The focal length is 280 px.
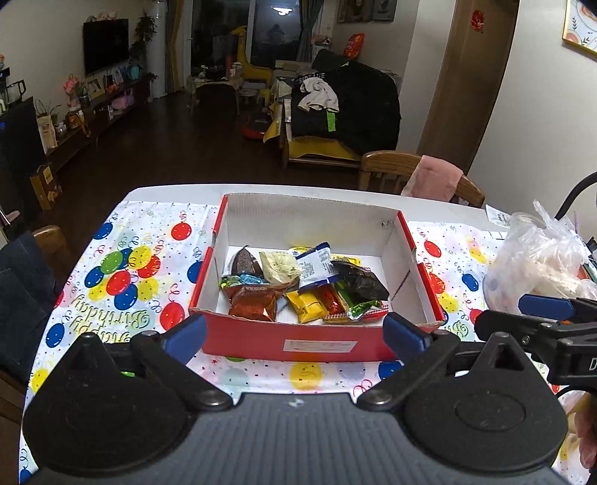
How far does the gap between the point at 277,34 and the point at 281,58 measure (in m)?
0.445

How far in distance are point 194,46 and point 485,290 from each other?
16.686 ft

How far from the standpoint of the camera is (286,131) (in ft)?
6.153

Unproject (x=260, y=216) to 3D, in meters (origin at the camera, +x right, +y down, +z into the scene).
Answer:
(-0.055, -0.050, 0.441)

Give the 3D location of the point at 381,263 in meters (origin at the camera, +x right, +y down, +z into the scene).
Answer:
(0.156, 0.028, 0.486)

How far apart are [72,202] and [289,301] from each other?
214.7 cm

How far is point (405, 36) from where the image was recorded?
153.4cm

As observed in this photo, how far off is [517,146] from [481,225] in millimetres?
560

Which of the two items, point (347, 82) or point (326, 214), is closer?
point (326, 214)

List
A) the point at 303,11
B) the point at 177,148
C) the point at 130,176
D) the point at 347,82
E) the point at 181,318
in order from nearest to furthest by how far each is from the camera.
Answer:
the point at 181,318 < the point at 347,82 < the point at 130,176 < the point at 177,148 < the point at 303,11

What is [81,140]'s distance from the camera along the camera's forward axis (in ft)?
6.616

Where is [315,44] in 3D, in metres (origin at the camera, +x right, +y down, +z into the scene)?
(0.332, -3.308, 3.645)

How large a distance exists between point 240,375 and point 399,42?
2398 millimetres

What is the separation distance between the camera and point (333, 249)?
0.486 meters

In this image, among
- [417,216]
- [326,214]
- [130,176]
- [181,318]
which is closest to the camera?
[181,318]

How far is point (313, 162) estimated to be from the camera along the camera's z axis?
2079 millimetres

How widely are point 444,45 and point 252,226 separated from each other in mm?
2172

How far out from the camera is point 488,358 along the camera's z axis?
6.9 cm

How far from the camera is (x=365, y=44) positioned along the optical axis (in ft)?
7.531

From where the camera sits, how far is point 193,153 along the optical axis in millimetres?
2234

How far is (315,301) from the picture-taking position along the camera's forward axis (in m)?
0.391

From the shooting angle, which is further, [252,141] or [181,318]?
[252,141]

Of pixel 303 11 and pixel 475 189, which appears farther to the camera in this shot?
pixel 303 11
